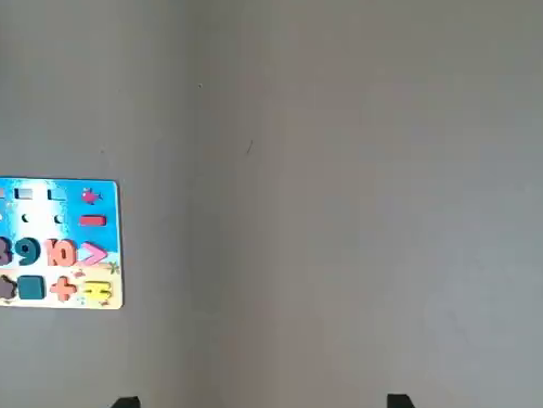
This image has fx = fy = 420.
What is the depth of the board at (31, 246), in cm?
58.7
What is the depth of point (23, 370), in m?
0.611
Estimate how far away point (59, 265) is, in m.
0.576
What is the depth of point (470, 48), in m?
0.512
